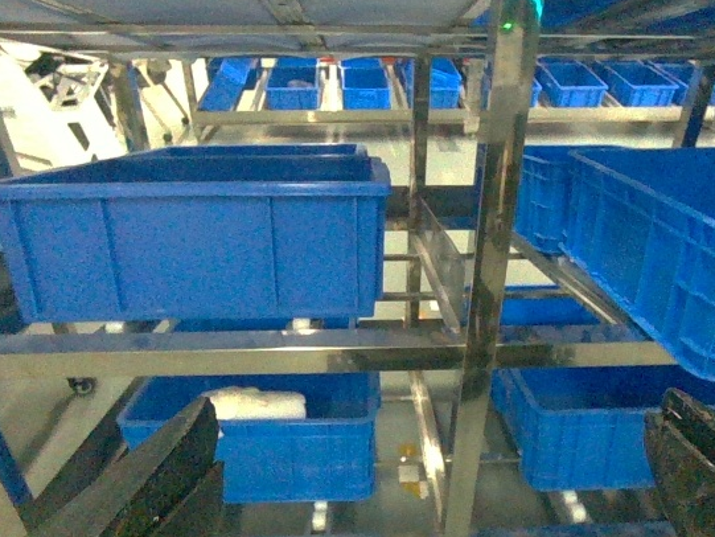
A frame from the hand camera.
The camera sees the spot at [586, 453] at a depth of 0.90 m.
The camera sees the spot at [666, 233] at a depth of 0.58 m.
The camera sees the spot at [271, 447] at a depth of 0.88 m.
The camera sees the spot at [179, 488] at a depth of 0.08 m.
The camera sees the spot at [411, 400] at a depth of 1.34 m.
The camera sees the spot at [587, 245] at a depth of 0.81 m.
